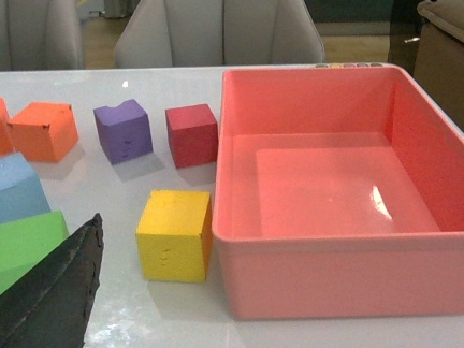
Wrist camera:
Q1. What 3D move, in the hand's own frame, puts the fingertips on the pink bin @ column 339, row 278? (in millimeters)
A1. 76 mm right, 200 mm down, 156 mm forward.

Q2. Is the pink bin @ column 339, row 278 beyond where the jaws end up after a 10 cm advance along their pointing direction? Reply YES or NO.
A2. YES.

